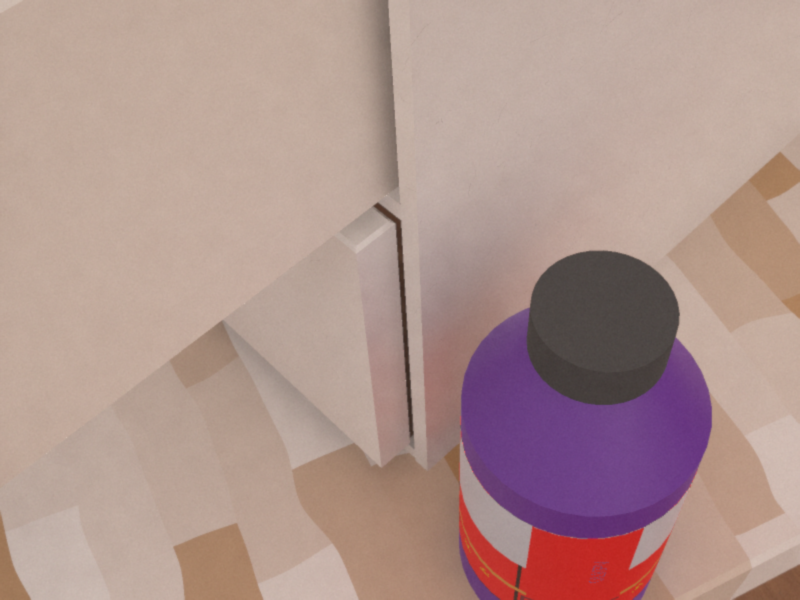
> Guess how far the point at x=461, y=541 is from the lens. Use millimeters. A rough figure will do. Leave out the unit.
303
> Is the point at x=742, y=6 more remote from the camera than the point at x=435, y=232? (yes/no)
Yes.
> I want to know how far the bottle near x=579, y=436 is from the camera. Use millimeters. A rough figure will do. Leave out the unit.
225
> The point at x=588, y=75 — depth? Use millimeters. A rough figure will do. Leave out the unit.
250
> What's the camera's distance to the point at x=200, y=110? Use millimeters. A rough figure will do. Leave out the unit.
178
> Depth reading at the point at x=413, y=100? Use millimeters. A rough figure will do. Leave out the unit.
203
